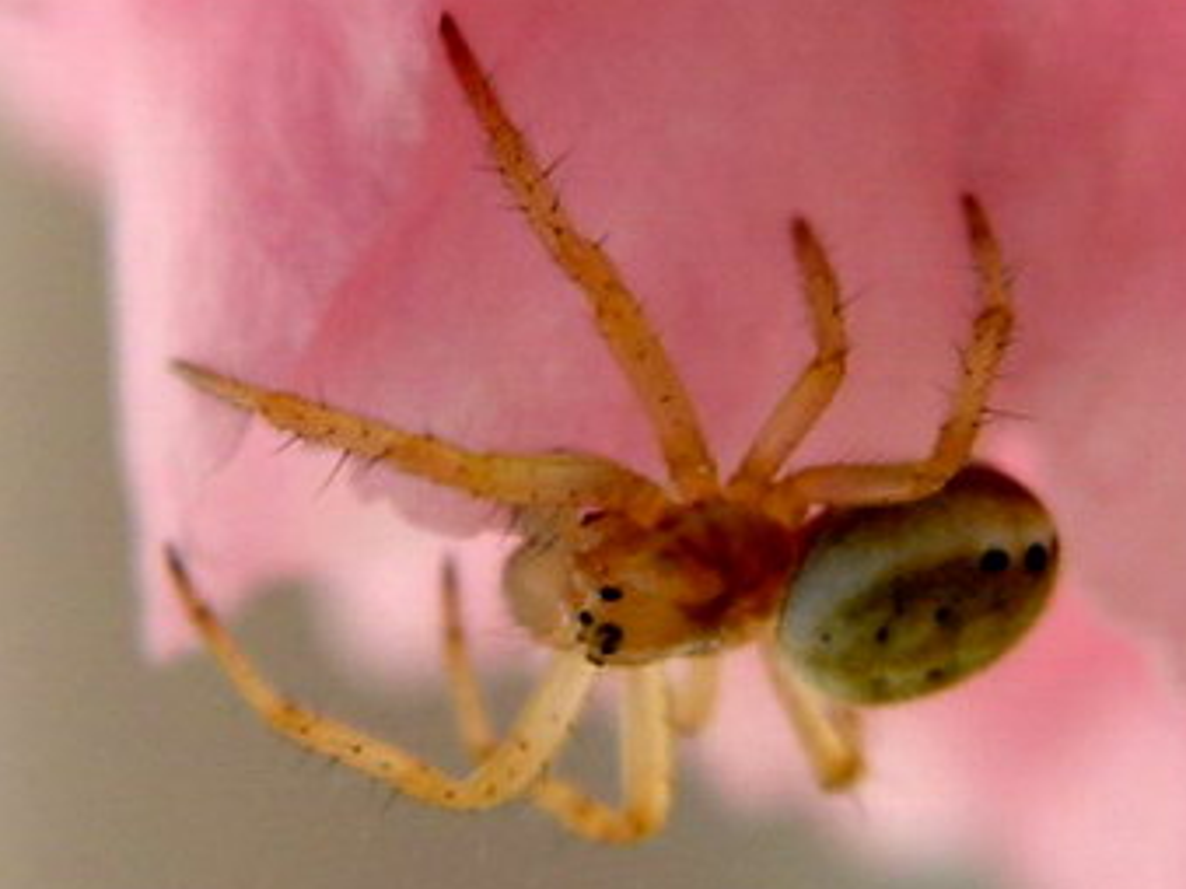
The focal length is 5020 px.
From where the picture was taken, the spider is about 59 millimetres away.
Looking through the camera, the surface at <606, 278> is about 50 millimetres away.
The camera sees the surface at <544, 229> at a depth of 50 millimetres.
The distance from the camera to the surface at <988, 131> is 51 millimetres.
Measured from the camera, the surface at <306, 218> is 48 millimetres away.
